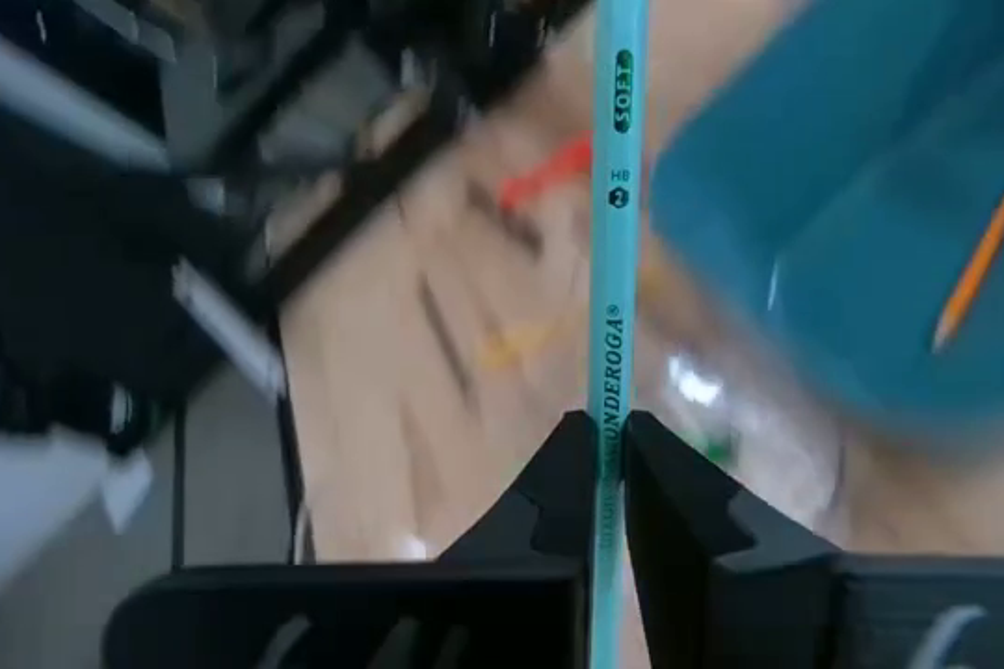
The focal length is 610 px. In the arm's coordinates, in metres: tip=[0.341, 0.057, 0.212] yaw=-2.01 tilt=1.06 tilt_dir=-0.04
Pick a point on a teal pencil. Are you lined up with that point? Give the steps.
Teal pencil: pixel (614, 279)
Where the gripper would land if lowered straight down: (872, 606)
Offset right in the image ≈ 0.014 m (measured in the arm's xy plane; from this camera angle, the point appears left of the landing spot)
Offset up in the image ≈ 0.015 m
Image right, in the arm's axes = (cos(yaw), sin(yaw)) = (cos(-2.01), sin(-2.01)) = (-0.425, -0.905)
Image up, in the arm's axes = (-sin(yaw), cos(yaw)) = (0.905, -0.425)
Move = offset right × image right + offset up × image up = 0.014 × (-0.425, -0.905) + 0.015 × (0.905, -0.425) = (0.008, -0.019) m
New position = tip + move = (0.341, 0.057) + (0.008, -0.019) = (0.349, 0.038) m
Length of the move = √(0.008² + (-0.019)²) = 0.021 m
Lined up (within 0.02 m)? 0.021 ≥ 0.02, so no
